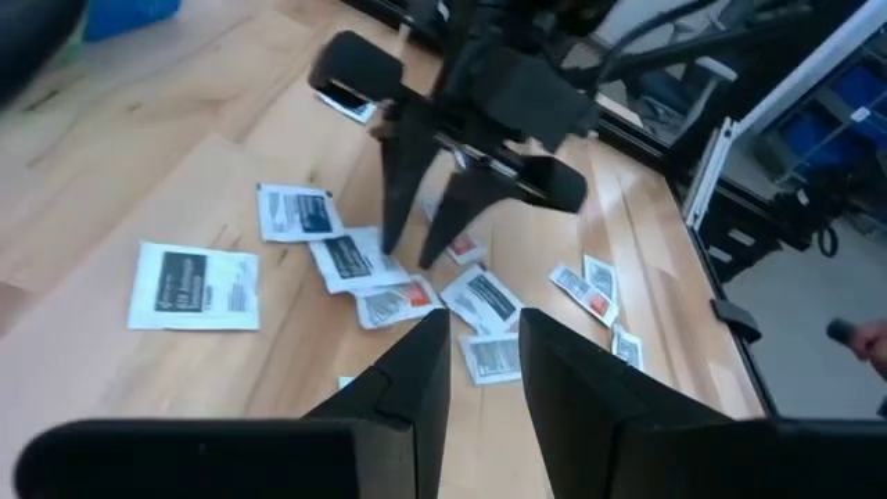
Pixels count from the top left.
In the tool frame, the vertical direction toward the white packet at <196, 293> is down.
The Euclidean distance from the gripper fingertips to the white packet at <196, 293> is 18.2 centimetres.
